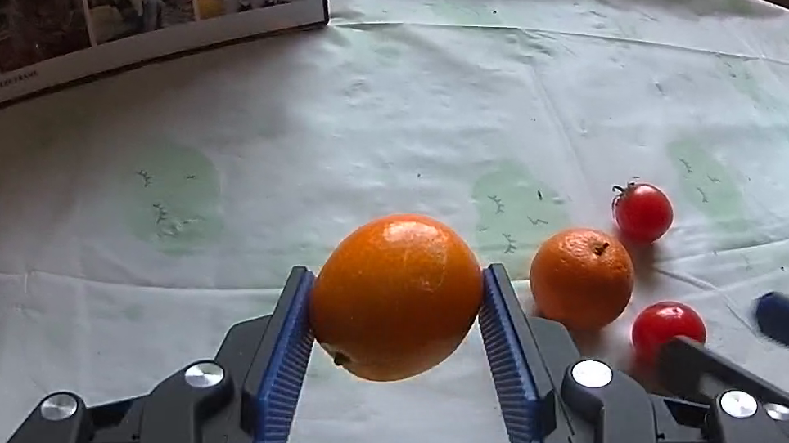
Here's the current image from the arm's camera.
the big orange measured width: 4.0 centimeters
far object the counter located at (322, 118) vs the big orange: the counter
